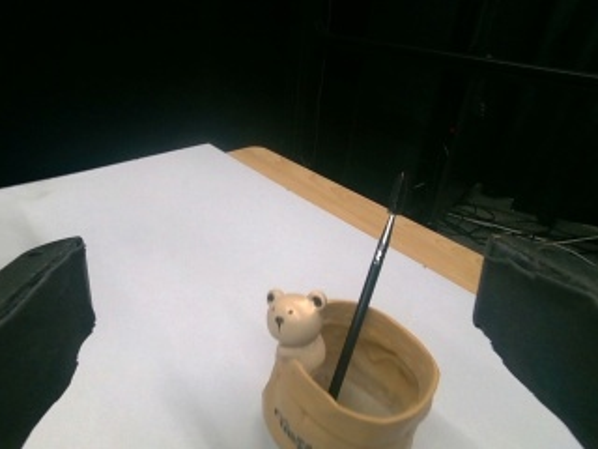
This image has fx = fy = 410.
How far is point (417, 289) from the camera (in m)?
0.366
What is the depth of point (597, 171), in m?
1.565
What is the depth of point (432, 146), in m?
1.520
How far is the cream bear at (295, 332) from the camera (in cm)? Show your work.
Actual size ≈ 3.1 cm
Endpoints: (295, 357), (297, 294)
Apparent size = √((297 − 295)² + (357 − 294)²) = 63 px
Distance from the camera = focal length × actual size / apparent size = 410 × 3.1 / 63 = 20.2 cm
